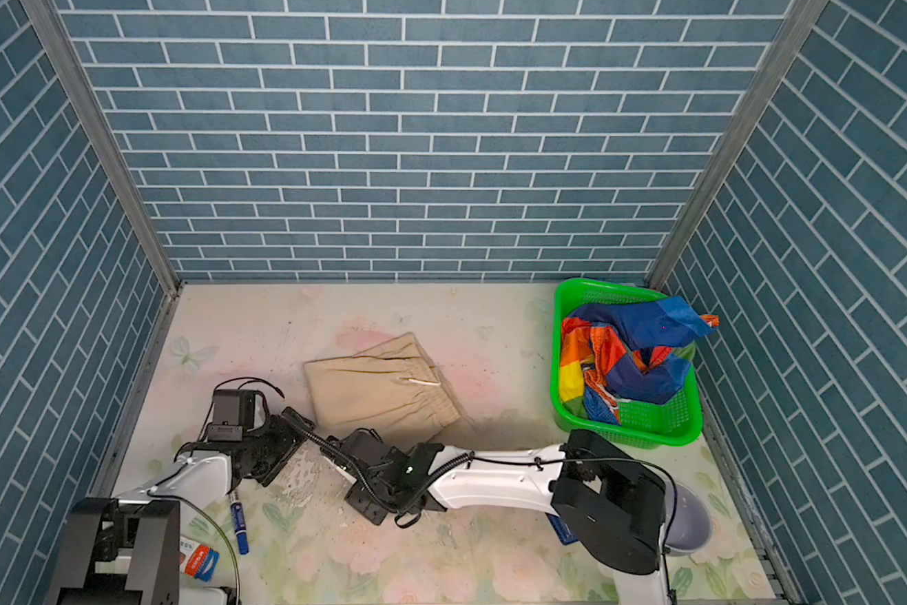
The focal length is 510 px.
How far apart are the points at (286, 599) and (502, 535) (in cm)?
36.5
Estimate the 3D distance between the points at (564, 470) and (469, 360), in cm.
58.0
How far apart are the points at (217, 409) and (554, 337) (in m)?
0.66
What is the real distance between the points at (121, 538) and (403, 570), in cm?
47.9
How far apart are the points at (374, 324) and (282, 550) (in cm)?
51.1
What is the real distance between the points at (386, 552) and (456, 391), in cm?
34.7
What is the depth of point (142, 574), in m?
0.43
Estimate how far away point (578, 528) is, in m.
0.50
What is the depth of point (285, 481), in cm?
91.7
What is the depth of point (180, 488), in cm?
53.2
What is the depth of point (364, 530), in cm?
86.4
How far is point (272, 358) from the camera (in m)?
1.10
